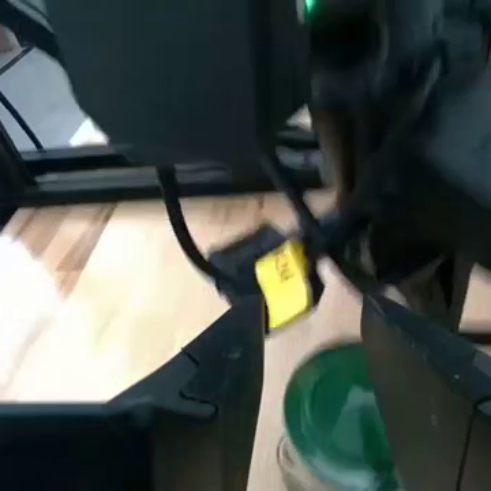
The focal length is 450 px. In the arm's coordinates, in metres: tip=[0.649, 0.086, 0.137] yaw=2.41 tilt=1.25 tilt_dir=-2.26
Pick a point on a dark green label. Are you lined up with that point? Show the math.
Dark green label: at (340, 411)
Where the gripper would land, going straight down: (322, 381)
Error right in the picture ≈ 0.004 m
Error up in the picture ≈ -0.009 m
Picture right, in the arm's axes = (cos(yaw), sin(yaw)) = (cos(2.41), sin(2.41)) = (-0.744, 0.668)
Picture up, in the arm's axes = (-sin(yaw), cos(yaw)) = (-0.668, -0.744)
Move = error right × picture right + error up × picture up = 0.004 × (-0.744, 0.668) + (-0.009) × (-0.668, -0.744) = (0.003, 0.009) m
New position = tip + move = (0.649, 0.086) + (0.003, 0.009) = (0.652, 0.095) m
Distance to move = √(0.003² + 0.009²) = 0.009 m
Lined up (within 0.02 m)? 0.009 < 0.02, so yes
